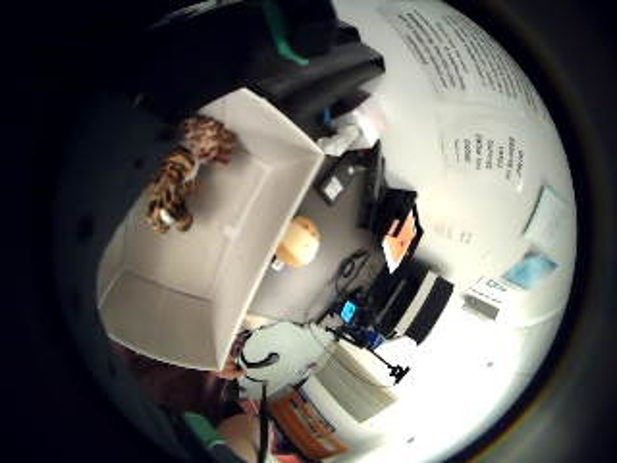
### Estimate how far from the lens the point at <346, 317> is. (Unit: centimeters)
Estimated at 61.0 centimeters.

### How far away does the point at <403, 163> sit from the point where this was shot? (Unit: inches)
17.5 inches or so.

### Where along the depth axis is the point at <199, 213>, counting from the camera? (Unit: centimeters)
Roughly 25.6 centimeters.

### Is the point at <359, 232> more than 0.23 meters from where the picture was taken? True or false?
true

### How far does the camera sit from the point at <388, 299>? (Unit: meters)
That's 0.953 meters.

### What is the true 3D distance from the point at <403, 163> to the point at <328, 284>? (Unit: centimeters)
53.6 centimeters

